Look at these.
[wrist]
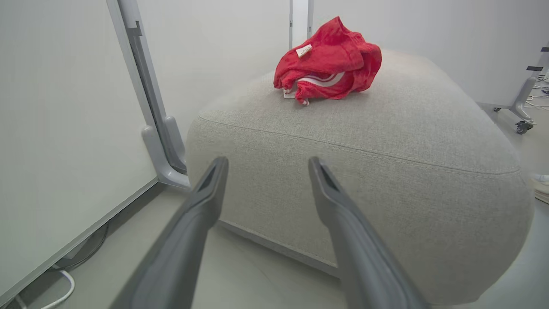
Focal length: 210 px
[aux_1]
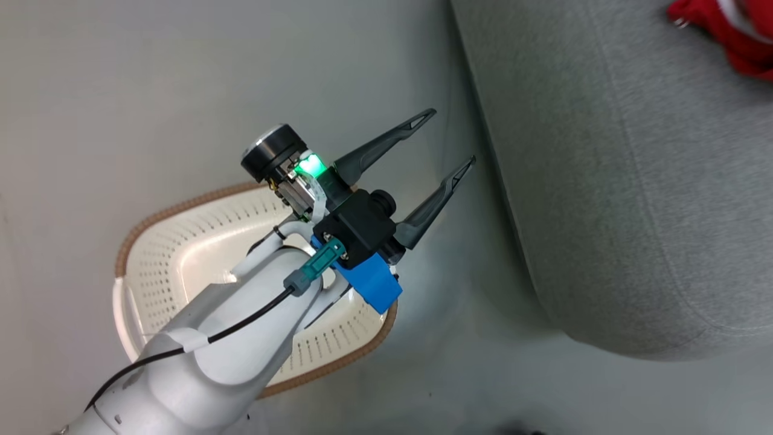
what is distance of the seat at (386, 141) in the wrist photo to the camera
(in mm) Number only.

273

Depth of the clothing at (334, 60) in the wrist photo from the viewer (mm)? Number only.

322

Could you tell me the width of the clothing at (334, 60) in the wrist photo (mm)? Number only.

142

